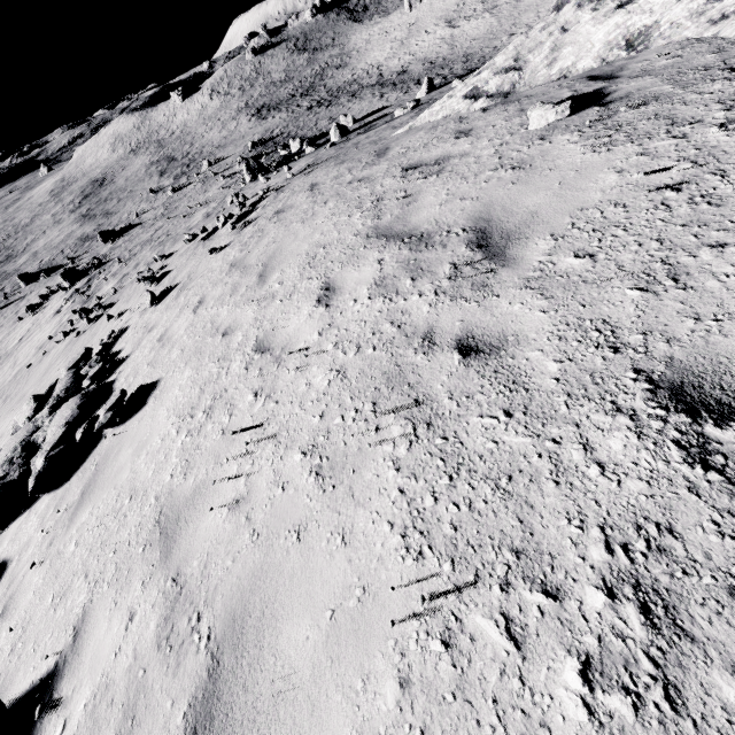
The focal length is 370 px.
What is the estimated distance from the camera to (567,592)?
158 centimetres

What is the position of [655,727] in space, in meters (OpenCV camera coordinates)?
(0.97, 1.21, 1.24)

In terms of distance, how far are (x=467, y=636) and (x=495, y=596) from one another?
21 cm

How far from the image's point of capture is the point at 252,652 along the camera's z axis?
2.13 meters

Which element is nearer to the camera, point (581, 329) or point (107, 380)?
point (581, 329)

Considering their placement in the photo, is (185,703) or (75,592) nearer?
(185,703)

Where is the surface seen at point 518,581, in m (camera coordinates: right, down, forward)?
(0.69, 0.98, 1.69)

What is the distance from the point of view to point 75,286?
2841 cm

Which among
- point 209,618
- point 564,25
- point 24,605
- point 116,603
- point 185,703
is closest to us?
point 185,703

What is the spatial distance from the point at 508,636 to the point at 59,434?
7485 mm

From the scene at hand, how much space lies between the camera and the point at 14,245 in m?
65.2

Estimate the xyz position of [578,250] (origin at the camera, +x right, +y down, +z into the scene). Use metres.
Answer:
(1.66, -0.92, 2.89)

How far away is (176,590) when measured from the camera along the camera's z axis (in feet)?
9.23

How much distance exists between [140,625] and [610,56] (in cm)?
919

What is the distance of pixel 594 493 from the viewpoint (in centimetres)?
177

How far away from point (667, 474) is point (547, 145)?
420 cm

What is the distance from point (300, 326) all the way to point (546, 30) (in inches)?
314

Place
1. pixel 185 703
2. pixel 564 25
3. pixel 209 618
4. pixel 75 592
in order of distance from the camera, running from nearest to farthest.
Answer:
1. pixel 185 703
2. pixel 209 618
3. pixel 75 592
4. pixel 564 25

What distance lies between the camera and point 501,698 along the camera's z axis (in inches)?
57.7

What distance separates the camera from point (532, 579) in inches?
65.7

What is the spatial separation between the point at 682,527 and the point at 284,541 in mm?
2181

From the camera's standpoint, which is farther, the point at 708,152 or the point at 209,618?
the point at 708,152

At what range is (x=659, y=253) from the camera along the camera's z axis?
2.49 meters
